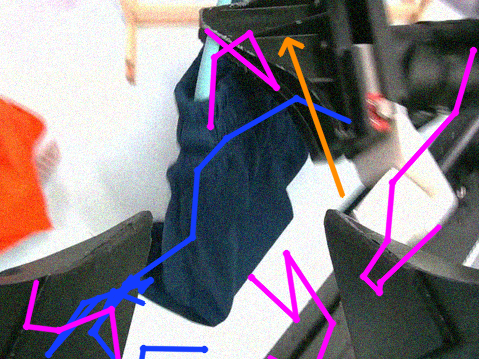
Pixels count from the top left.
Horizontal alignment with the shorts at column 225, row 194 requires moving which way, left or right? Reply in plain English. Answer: Left!
